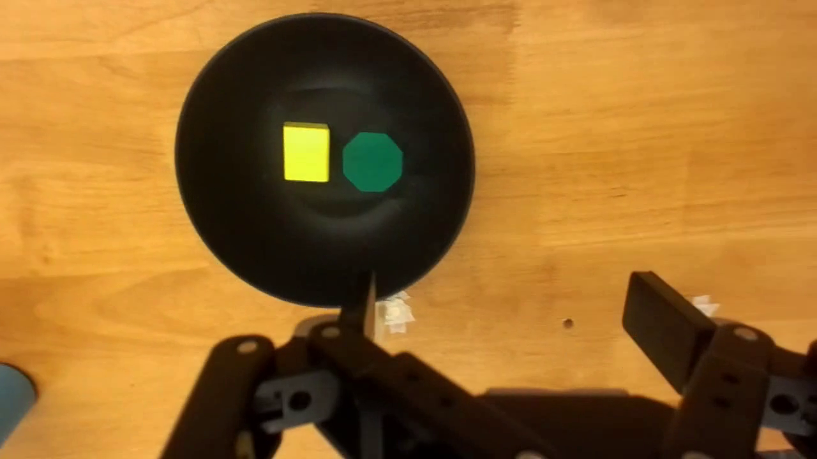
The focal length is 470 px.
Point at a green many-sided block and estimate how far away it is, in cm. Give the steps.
Position in the image: (373, 155)
Endpoints: (372, 132), (372, 192)
Size in pixels = 192 − 132 = 60 px
Real size ≈ 4.1 cm
Distance from the camera = focal length × real size / size in pixels = 470 × 4.1 / 60 = 32.1 cm
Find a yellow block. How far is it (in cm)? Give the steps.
Position in the image: (304, 134)
Endpoints: (306, 123), (306, 181)
Size in pixels = 181 − 123 = 58 px
Real size ≈ 3.9 cm
Distance from the camera = focal length × real size / size in pixels = 470 × 3.9 / 58 = 31.6 cm
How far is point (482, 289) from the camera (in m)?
0.376
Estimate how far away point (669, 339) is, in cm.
13.3
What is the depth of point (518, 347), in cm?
39.6
